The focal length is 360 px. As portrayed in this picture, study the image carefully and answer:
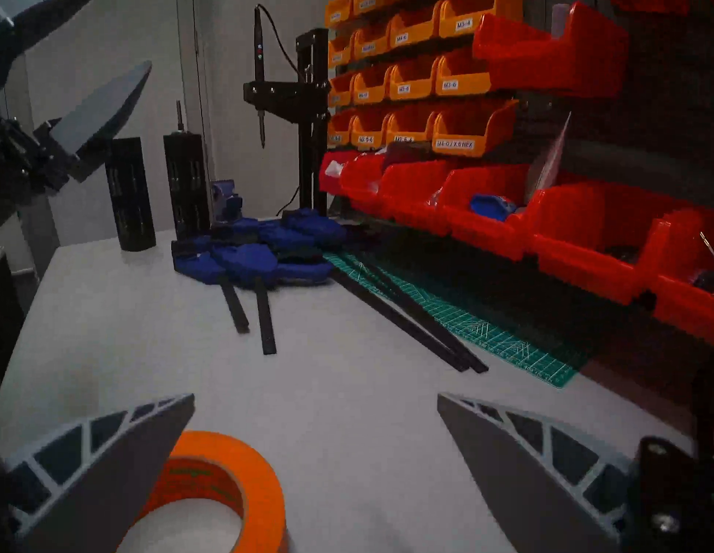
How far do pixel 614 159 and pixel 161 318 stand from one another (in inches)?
21.97

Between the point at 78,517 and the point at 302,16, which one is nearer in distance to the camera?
the point at 78,517

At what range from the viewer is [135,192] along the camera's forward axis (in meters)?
0.57

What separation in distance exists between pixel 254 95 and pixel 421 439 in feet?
1.94

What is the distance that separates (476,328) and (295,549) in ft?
0.96

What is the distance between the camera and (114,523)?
0.06 metres

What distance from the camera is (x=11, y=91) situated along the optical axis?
134.3cm

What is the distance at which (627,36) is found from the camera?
330 mm

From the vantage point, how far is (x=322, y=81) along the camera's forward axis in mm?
620

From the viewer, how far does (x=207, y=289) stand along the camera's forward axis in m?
0.46

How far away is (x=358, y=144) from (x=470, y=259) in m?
0.29

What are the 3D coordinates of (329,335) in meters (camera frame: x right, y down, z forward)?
(-0.027, 0.060, 0.367)

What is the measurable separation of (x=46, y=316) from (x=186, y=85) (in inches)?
77.70

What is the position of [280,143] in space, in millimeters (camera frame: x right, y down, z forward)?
(-352, -630, 1658)

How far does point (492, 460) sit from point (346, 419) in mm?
188

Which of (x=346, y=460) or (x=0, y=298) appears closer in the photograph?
(x=346, y=460)

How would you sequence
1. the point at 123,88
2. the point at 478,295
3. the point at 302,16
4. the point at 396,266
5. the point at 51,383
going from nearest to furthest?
the point at 123,88, the point at 51,383, the point at 478,295, the point at 396,266, the point at 302,16

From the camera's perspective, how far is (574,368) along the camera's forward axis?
0.33m

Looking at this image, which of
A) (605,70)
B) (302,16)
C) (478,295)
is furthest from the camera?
(302,16)

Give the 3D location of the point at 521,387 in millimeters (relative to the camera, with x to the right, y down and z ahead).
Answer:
(142, 94, 303)

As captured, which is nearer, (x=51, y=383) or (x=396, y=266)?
(x=51, y=383)

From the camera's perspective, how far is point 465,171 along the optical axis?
15.44 inches

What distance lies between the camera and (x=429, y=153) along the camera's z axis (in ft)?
1.71
